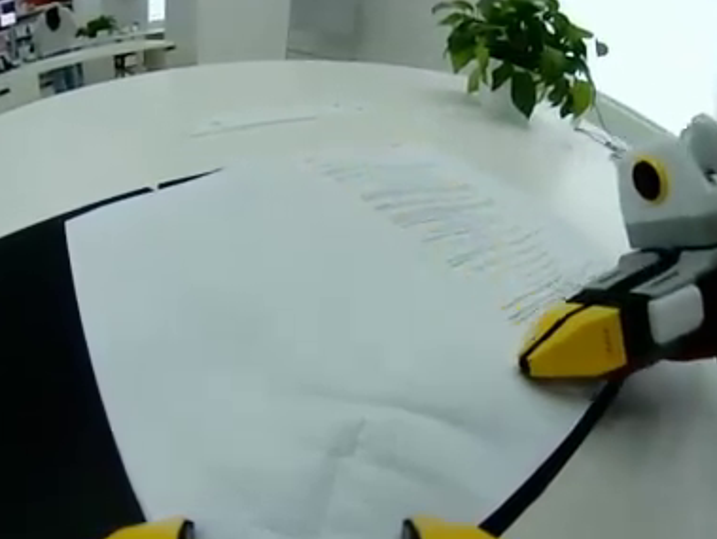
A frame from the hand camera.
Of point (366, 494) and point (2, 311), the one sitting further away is point (2, 311).
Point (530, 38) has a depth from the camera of 70 cm.
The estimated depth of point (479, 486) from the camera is 13 cm.
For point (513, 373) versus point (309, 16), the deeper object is point (309, 16).
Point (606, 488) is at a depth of 14 cm.
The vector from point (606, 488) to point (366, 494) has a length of 12 cm.
